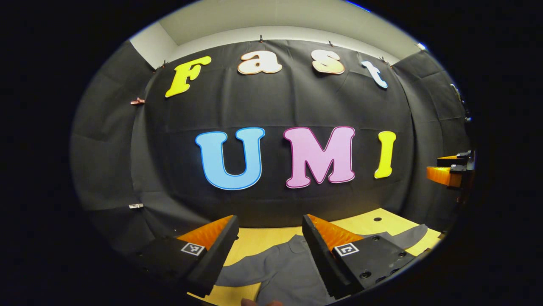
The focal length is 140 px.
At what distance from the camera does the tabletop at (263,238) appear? In camera coordinates, the tabletop at (263,238) has a depth of 60.3 cm.
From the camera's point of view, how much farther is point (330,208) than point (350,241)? The depth gap between point (350,241) and the farther point (330,208) is 58.2 cm.
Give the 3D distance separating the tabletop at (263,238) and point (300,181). Going straight from the tabletop at (263,238) to point (300,181) covers 40.7 cm.
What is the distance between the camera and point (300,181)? From the look of it, point (300,181) is 61.9 cm from the camera.
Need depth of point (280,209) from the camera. Looking through the camera, point (280,209) is about 65.7 cm away.
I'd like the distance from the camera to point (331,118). The distance from the camera to point (331,118) comes out to 58.5 cm.
